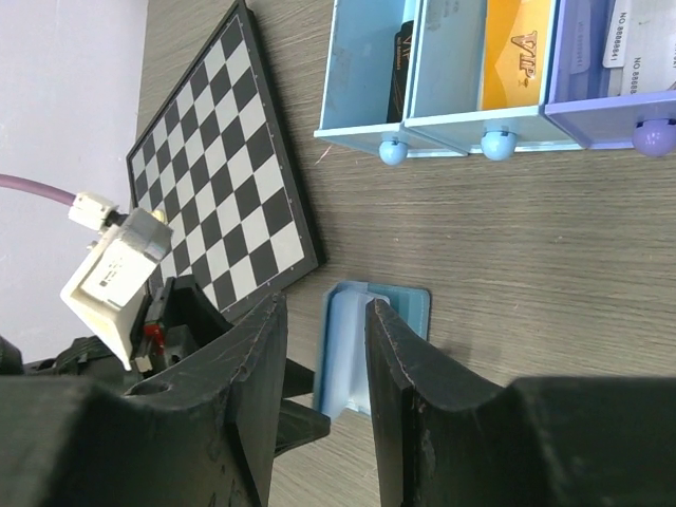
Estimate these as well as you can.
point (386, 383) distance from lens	9cm
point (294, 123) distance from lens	44cm
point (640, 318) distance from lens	24cm
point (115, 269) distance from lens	22cm
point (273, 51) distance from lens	47cm
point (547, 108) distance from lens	20cm
